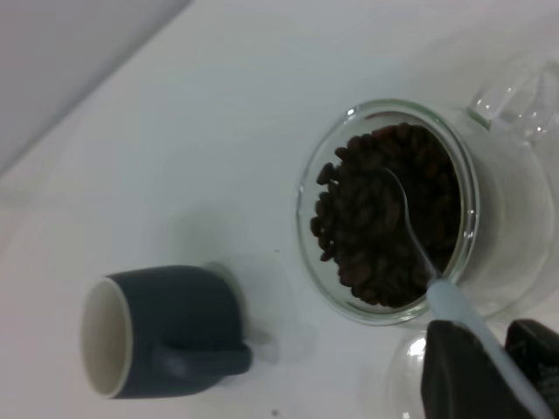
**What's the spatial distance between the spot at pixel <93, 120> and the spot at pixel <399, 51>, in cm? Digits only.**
38.9

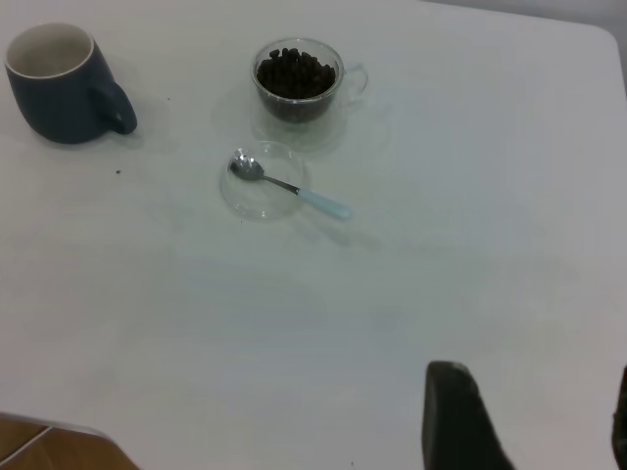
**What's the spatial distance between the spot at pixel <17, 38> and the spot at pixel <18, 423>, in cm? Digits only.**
32.7

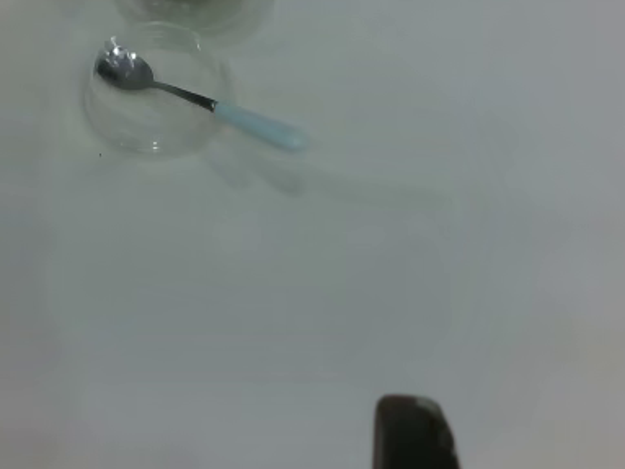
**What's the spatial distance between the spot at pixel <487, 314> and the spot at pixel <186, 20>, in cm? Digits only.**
24.2

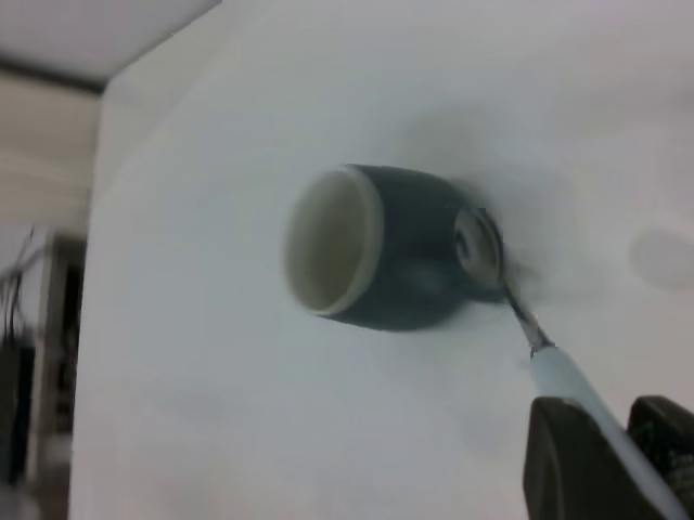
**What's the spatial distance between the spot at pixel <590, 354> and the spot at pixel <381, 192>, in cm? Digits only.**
12.4

